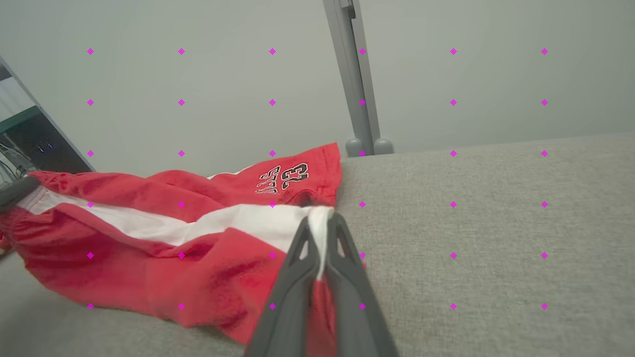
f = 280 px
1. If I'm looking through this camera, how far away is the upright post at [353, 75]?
~54.9cm.
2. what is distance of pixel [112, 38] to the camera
~64.9cm.
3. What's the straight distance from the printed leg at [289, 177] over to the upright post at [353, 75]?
~34.4cm.
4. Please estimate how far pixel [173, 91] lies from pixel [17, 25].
~46.2cm.
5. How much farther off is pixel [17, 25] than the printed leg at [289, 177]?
~40.8cm.
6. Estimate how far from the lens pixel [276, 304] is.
~6.5cm.
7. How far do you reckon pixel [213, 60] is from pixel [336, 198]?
~51.4cm.
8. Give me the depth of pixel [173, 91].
~69.1cm.
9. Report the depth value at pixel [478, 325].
~12.7cm.
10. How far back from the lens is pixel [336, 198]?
~24.8cm.
